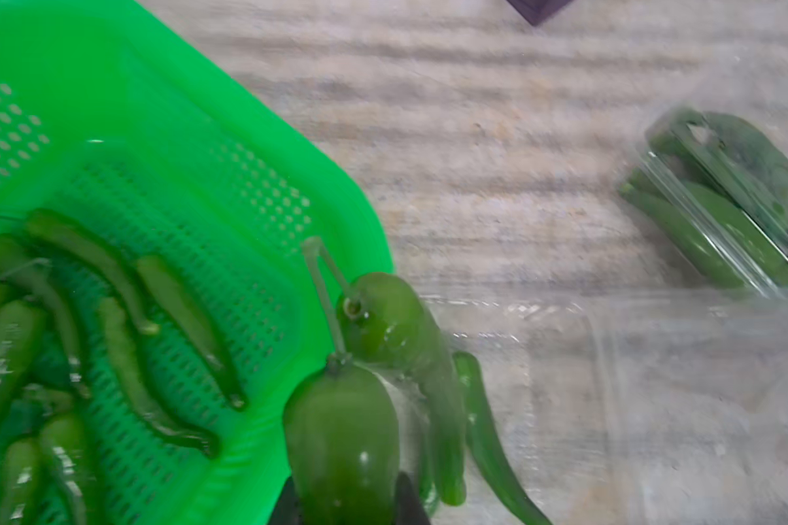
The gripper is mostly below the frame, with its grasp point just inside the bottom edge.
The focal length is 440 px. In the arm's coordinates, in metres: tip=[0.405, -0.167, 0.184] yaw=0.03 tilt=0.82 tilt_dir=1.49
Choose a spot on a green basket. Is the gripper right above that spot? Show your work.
Green basket: at (27, 93)
Where the gripper would land: (350, 500)
Offset right in the image ~ -0.170 m
Offset up in the image ~ 0.180 m
Image right, in the arm's axes = (cos(yaw), sin(yaw)) = (cos(0.03), sin(0.03)) = (1.000, 0.030)
Image up, in the arm's axes = (-sin(yaw), cos(yaw)) = (-0.030, 1.000)
Move = offset right * image right + offset up * image up = -0.170 * (1.000, 0.030) + 0.180 * (-0.030, 1.000) = (-0.175, 0.175) m
New position = tip + move = (0.405, -0.167) + (-0.175, 0.175) = (0.230, 0.008) m
Length of the move = sqrt((-0.175)**2 + 0.175**2) = 0.247 m
Lined up (within 0.02 m)? 0.247 >= 0.02, so no
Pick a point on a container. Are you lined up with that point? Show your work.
Container: at (698, 148)
Where the gripper would land: (350, 500)
Offset right in the image ~ 0.264 m
Offset up in the image ~ 0.182 m
Image right, in the arm's axes = (cos(yaw), sin(yaw)) = (cos(0.03), sin(0.03)) = (1.000, 0.030)
Image up, in the arm's axes = (-sin(yaw), cos(yaw)) = (-0.030, 1.000)
Move = offset right * image right + offset up * image up = 0.264 * (1.000, 0.030) + 0.182 * (-0.030, 1.000) = (0.259, 0.190) m
New position = tip + move = (0.405, -0.167) + (0.259, 0.190) = (0.664, 0.023) m
Length of the move = sqrt(0.259**2 + 0.190**2) = 0.321 m
Lined up (within 0.02 m)? 0.321 >= 0.02, so no
